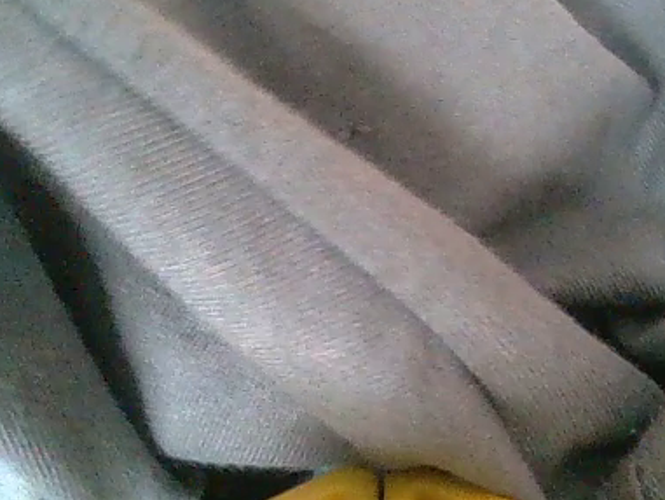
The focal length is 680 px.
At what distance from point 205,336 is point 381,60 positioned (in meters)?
0.045

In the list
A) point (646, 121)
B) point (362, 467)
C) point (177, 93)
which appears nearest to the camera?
point (177, 93)

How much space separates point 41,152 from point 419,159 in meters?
0.052

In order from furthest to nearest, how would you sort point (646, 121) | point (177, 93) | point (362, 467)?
1. point (646, 121)
2. point (362, 467)
3. point (177, 93)

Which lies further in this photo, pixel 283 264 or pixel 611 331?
pixel 611 331

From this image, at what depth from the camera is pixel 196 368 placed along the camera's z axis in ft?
0.286

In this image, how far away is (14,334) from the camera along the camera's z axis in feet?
0.271

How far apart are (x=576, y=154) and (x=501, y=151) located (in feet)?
0.045

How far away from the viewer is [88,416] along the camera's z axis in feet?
0.288

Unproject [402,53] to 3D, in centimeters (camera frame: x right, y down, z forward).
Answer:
(1.0, -2.8, 9.7)

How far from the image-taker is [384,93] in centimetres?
9.7

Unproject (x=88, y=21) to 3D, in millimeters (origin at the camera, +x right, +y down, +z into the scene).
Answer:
(-23, -22, 66)

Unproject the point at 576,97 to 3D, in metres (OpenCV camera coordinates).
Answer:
(0.038, -0.024, 0.103)

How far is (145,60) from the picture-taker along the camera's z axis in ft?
0.218

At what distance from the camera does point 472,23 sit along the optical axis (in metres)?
0.099

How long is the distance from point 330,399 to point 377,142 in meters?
0.040

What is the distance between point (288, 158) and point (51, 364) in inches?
1.62

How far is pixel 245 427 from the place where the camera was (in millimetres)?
88

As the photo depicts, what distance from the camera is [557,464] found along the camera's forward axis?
8.5 cm

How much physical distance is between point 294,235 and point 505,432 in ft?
0.115

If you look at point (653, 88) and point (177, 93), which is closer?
point (177, 93)

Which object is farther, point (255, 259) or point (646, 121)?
point (646, 121)

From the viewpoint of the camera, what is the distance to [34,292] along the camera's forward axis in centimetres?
8.5
